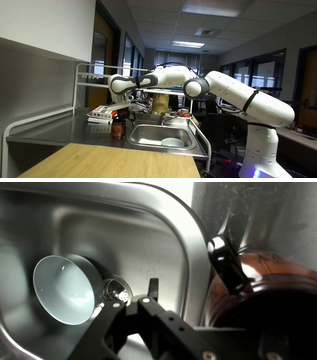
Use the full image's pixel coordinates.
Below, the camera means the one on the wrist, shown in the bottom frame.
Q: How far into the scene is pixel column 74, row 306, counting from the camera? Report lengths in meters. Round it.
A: 0.50 m
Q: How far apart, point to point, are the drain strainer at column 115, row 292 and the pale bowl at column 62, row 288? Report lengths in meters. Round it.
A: 0.16 m
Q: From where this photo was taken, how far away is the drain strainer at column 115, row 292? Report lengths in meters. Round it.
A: 0.46 m
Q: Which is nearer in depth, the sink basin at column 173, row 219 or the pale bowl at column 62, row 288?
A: The sink basin
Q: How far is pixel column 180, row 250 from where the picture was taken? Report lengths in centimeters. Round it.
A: 37 cm
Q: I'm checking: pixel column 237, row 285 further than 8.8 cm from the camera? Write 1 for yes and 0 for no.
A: 1
